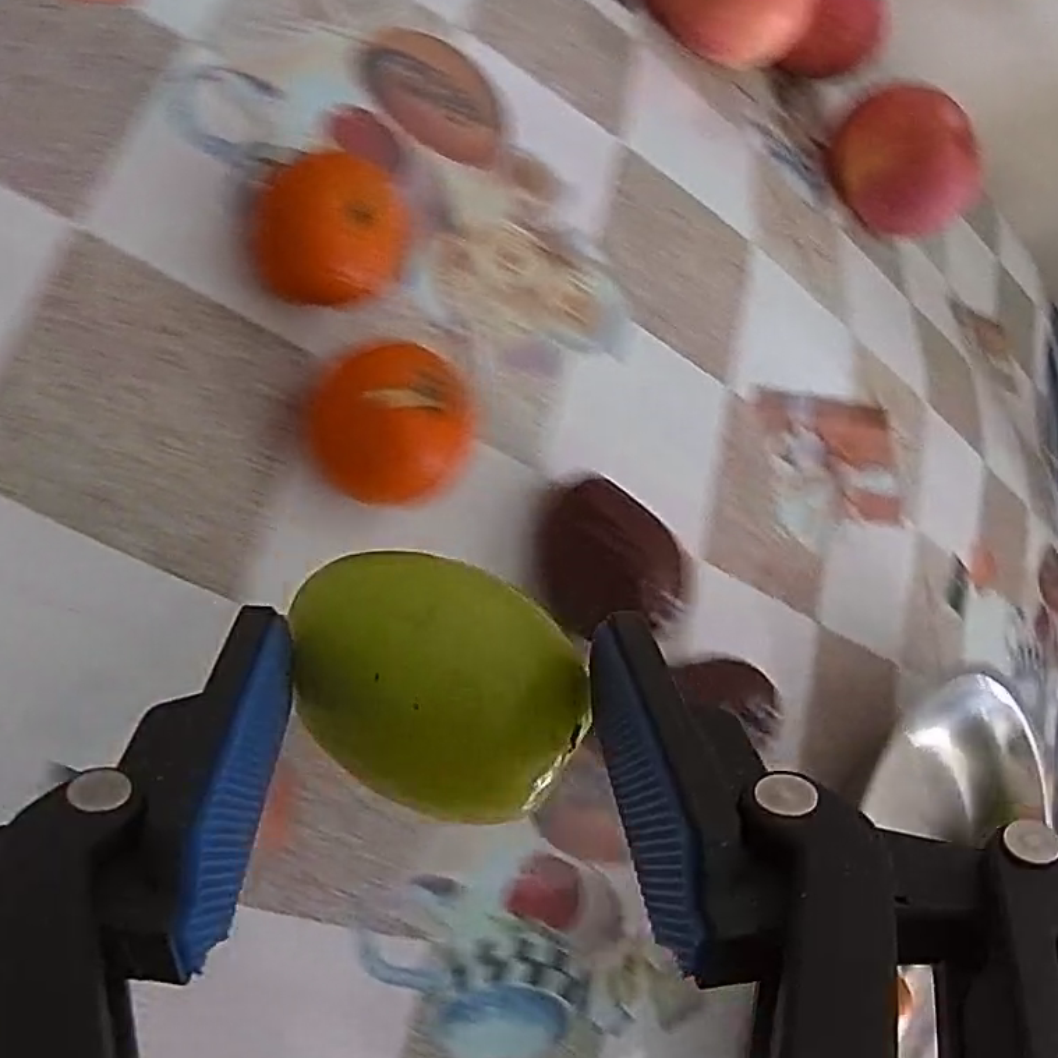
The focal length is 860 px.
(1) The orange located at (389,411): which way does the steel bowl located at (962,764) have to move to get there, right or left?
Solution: Left.
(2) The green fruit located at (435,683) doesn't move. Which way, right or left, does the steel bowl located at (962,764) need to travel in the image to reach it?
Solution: Left.
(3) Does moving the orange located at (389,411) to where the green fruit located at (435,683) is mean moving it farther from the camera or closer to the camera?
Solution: Closer.
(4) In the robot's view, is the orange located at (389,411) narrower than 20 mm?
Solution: No.
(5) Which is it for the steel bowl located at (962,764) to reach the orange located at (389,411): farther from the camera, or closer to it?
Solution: Closer.
